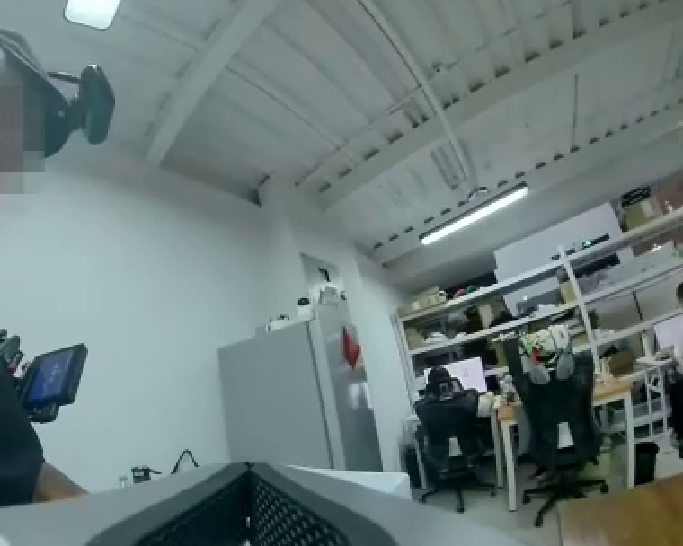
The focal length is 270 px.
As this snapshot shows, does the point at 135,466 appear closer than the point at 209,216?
Yes

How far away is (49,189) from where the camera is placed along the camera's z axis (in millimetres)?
846

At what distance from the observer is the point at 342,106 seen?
1806mm

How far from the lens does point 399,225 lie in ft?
11.258

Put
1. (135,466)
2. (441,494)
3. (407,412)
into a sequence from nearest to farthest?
1. (135,466)
2. (441,494)
3. (407,412)

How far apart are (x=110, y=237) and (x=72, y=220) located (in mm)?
207

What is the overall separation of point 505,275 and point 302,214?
337.0 cm

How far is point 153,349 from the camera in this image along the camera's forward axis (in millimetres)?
977

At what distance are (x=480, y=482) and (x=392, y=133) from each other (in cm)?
295.1

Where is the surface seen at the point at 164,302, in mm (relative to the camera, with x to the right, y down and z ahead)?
(-842, 115, 1126)

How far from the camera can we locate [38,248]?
0.719 metres

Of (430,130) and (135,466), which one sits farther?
(430,130)

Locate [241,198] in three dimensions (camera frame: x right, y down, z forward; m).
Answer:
(-0.724, -0.589, 1.992)

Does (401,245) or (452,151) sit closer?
(452,151)

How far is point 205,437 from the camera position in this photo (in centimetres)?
98.0

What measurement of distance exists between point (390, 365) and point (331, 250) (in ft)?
4.475

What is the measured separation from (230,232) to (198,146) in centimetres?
64.3

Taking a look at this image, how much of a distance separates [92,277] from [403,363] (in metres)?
3.016

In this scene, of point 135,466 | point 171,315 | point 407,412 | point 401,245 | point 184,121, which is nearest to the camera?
point 135,466

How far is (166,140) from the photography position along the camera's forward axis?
133.5 centimetres

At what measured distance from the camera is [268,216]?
2037 mm

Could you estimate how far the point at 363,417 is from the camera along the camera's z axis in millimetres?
1090

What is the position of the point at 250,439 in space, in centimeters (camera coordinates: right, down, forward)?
(-34.4, 67.6, 93.1)
